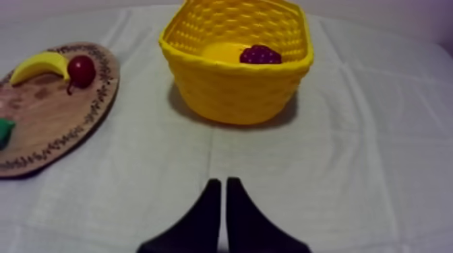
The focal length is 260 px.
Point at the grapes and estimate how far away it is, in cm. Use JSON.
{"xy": [260, 56], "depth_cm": 34.6}
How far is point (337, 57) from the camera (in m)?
0.457
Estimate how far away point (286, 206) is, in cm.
26.3
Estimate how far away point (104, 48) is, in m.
0.432
